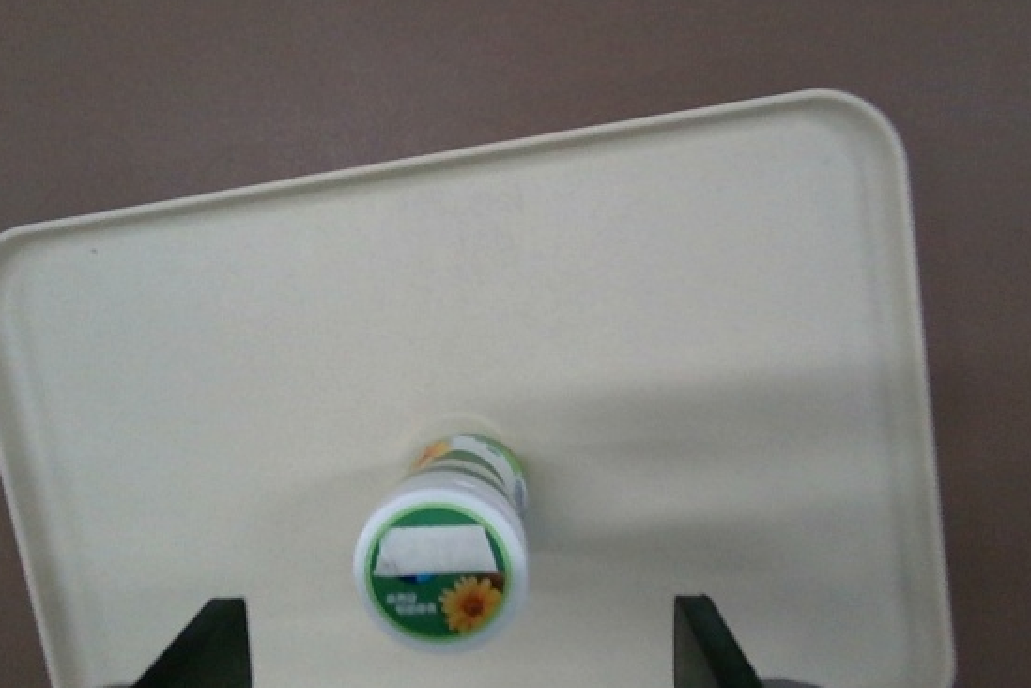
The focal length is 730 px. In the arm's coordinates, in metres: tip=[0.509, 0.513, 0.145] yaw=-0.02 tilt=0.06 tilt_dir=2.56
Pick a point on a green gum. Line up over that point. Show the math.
Green gum: pixel (446, 559)
Where the gripper would land: (492, 503)
Offset right in the image ≈ -0.014 m
Offset up in the image ≈ -0.016 m
Image right, in the arm's axes = (cos(yaw), sin(yaw)) = (cos(-0.02), sin(-0.02)) = (1.000, -0.020)
Image up, in the arm's axes = (-sin(yaw), cos(yaw)) = (0.020, 1.000)
Move = offset right × image right + offset up × image up = -0.014 × (1.000, -0.020) + (-0.016) × (0.020, 1.000) = (-0.014, -0.016) m
Target = tip + move = (0.509, 0.513) + (-0.014, -0.016) = (0.495, 0.497) m
Length of the move = √((-0.014)² + (-0.016)²) = 0.021 m
Lined up to begin with (within 0.02 m)? 0.021 ≥ 0.02, so no
